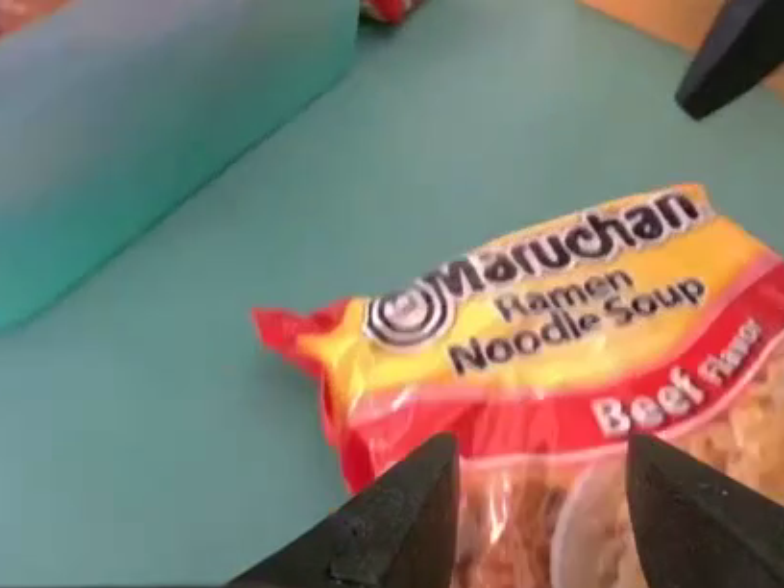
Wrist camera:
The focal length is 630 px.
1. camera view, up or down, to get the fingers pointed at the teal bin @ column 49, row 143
up
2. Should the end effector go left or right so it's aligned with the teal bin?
left
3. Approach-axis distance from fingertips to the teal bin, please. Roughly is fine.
5 centimetres
